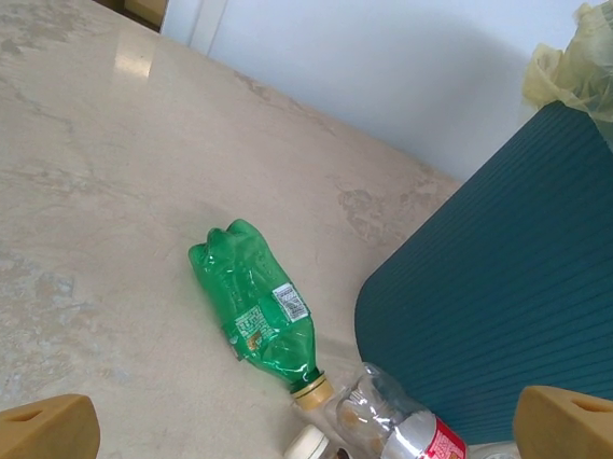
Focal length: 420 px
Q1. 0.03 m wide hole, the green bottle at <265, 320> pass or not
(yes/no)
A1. No

